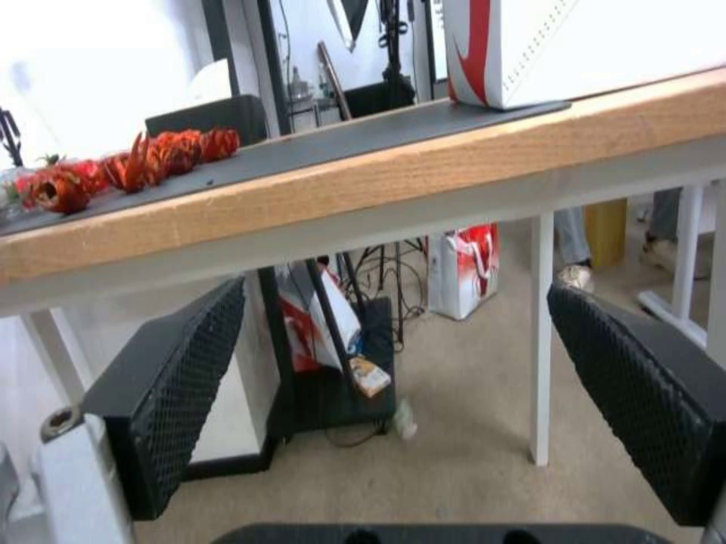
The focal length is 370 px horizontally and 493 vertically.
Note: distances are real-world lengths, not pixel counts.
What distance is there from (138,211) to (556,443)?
111.5cm

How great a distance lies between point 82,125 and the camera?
891mm

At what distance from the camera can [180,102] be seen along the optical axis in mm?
905

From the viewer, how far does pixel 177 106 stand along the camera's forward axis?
0.895m

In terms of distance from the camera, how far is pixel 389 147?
0.833 feet

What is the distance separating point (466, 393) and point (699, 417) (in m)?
1.253

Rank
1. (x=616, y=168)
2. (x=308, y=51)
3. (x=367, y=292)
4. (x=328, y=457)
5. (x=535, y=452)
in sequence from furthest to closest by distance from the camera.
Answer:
(x=308, y=51), (x=367, y=292), (x=328, y=457), (x=535, y=452), (x=616, y=168)

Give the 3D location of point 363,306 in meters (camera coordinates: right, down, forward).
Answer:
(-0.003, 0.116, 1.662)

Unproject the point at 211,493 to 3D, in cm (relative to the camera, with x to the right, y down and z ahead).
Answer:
(-47.4, 51.7, 113.5)

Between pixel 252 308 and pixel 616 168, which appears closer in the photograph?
pixel 616 168

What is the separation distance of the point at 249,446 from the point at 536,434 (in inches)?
33.27

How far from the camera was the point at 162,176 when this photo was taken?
39.9 centimetres

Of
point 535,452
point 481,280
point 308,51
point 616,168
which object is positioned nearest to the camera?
point 616,168

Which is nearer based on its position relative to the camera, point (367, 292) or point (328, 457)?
point (328, 457)

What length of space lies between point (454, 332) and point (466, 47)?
51.23 inches

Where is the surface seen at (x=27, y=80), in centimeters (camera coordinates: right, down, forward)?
(-80.3, -34.4, 87.4)

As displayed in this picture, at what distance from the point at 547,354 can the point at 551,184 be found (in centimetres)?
77.1

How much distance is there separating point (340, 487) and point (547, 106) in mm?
1000

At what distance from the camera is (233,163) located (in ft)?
1.443

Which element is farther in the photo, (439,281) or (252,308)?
(439,281)

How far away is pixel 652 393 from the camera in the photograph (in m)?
0.081

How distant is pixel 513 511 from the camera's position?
0.907m

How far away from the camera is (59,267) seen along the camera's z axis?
10.05 inches
